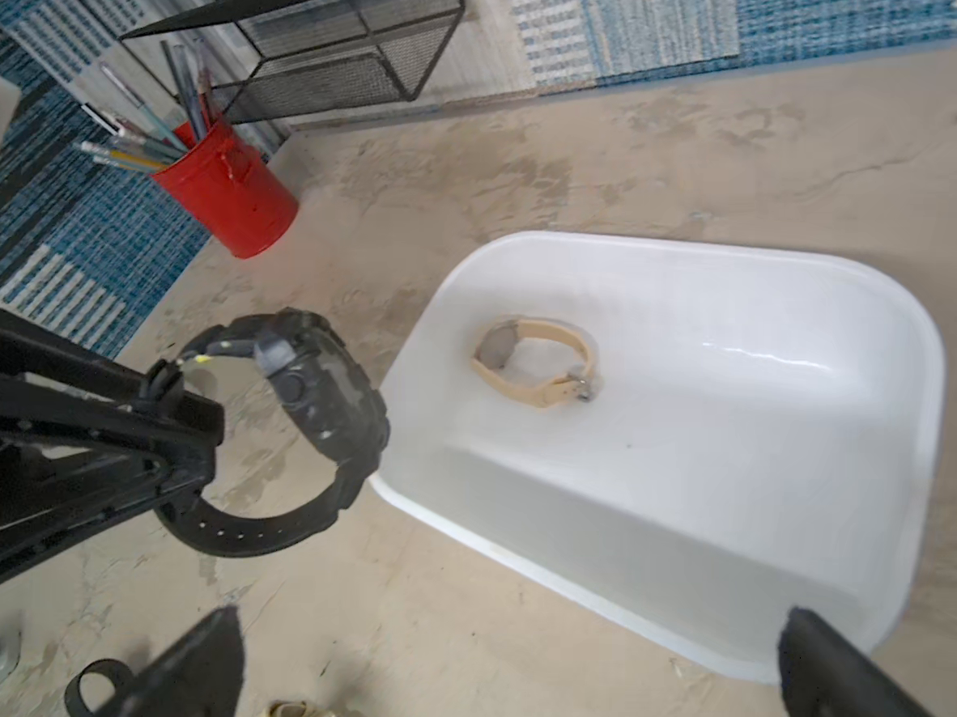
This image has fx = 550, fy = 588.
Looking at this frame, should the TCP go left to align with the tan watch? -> No.
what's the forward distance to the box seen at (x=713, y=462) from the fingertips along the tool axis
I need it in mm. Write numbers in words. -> One hundred sixty millimetres.
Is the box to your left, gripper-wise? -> No.
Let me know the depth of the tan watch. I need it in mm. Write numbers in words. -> Three hundred fifty-five millimetres.
